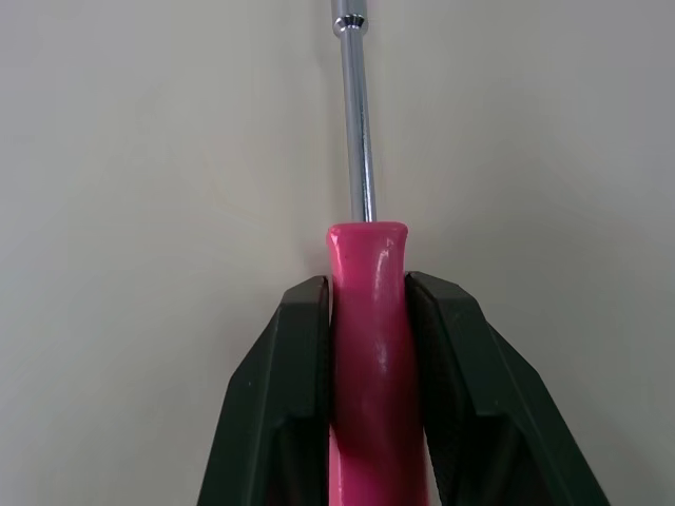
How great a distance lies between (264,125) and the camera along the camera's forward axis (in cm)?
11.1

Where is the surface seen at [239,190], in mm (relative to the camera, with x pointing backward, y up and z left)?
(-108, 16, 24)

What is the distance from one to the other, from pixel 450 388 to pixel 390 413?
0.018m

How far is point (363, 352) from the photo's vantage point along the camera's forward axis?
80mm

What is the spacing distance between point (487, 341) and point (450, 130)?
6.2 centimetres

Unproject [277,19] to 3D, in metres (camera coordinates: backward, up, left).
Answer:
(-0.118, 0.067, 0.016)

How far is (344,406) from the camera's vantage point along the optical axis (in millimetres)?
78

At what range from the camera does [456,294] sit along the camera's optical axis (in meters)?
0.077

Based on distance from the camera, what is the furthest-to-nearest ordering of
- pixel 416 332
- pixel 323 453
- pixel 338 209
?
pixel 338 209
pixel 416 332
pixel 323 453

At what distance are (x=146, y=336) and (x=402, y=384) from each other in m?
0.061

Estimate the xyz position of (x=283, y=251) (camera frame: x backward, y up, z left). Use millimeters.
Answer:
(-102, 1, 13)

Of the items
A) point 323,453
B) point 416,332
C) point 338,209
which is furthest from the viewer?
point 338,209

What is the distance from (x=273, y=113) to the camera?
0.111 m

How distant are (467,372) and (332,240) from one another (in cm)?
4.0

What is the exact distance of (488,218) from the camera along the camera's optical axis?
10.2cm

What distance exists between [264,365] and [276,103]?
0.074 m

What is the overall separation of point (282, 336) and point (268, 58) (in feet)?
0.273

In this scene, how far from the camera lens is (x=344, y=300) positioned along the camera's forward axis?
85 mm

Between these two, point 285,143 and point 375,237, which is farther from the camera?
point 285,143

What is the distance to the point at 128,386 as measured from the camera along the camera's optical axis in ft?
0.312

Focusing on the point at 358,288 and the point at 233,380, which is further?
the point at 358,288

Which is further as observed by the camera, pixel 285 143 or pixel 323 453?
pixel 285 143

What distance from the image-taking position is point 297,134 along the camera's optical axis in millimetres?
109
